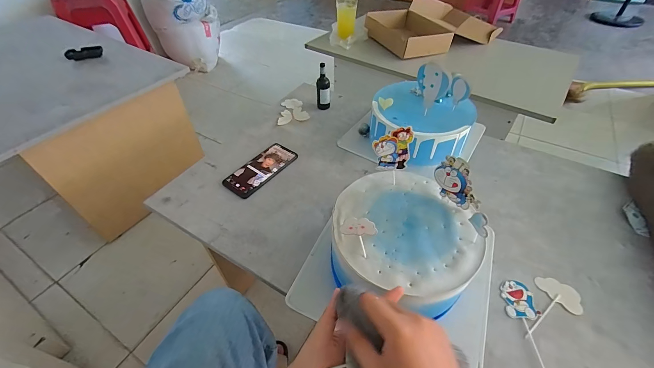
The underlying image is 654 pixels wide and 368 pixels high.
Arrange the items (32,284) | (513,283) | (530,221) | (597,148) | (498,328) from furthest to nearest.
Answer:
(597,148)
(32,284)
(530,221)
(513,283)
(498,328)

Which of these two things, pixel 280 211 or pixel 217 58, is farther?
pixel 217 58

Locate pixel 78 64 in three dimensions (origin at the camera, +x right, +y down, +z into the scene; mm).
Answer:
(-876, -420, 1023)

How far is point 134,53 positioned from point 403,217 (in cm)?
108.5

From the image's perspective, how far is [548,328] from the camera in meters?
0.391

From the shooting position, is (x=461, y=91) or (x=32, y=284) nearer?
(x=461, y=91)

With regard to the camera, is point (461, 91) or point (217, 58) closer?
point (461, 91)

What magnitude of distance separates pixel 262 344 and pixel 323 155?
1.266 feet

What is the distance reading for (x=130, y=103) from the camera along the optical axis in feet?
2.983

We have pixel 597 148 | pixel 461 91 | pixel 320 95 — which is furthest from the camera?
pixel 597 148

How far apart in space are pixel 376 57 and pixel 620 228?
0.865m

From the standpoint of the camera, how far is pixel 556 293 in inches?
16.62

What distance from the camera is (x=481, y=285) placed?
433 mm

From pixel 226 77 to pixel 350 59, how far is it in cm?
117.9

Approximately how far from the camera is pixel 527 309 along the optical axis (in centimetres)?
40.9

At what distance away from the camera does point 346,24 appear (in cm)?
110.5

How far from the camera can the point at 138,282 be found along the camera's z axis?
3.136 ft

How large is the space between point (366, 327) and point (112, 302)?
1.009 metres

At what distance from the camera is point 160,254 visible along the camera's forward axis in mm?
1010

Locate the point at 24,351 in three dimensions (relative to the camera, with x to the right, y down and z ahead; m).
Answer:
(-0.707, 0.391, 0.676)

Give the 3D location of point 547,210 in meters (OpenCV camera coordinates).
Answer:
(0.406, 0.050, 0.534)

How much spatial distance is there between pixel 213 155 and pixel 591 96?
197.4 cm

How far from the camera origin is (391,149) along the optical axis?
0.398m
